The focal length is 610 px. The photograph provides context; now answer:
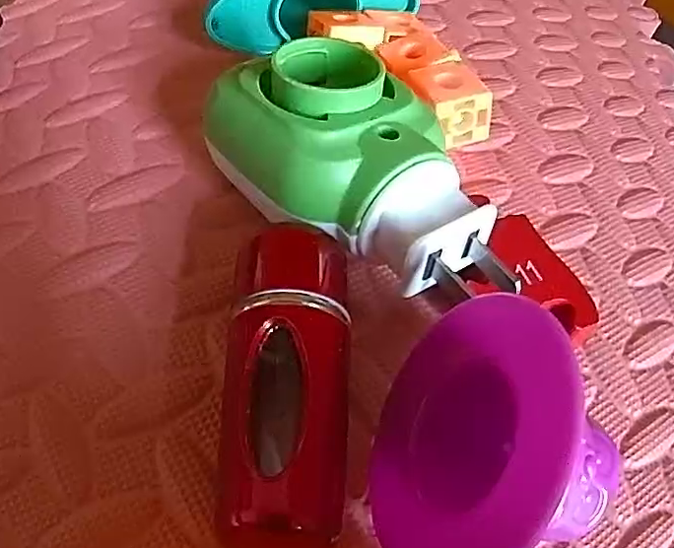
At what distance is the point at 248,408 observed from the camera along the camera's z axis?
0.111 meters

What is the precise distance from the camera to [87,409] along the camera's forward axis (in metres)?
0.126

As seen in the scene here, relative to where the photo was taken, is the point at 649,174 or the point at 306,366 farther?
the point at 649,174

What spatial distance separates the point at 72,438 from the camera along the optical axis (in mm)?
122

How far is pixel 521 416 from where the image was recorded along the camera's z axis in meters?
0.097

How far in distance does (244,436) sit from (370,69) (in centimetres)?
9.5

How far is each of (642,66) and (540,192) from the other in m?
0.147

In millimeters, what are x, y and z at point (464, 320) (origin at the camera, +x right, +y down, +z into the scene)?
(25, 8, 118)

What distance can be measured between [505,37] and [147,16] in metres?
0.150

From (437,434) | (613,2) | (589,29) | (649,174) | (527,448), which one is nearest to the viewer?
(527,448)

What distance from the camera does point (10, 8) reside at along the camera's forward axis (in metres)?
0.222

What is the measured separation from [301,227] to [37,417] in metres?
0.074

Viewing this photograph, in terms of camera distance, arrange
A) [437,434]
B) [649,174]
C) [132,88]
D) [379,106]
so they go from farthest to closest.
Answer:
[649,174], [132,88], [379,106], [437,434]

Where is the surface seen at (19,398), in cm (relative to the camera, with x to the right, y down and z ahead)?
(-7.3, 2.7, 12.5)

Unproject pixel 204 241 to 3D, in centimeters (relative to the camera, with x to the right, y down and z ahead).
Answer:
(-3.5, -0.9, 15.9)

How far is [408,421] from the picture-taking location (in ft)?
0.394

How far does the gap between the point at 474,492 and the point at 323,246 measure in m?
0.061

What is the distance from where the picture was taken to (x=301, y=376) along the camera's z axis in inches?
4.50

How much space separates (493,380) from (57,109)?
16.1 cm

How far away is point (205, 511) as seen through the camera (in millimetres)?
118

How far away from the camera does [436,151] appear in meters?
0.138

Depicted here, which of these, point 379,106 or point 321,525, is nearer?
point 321,525

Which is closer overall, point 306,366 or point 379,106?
point 306,366
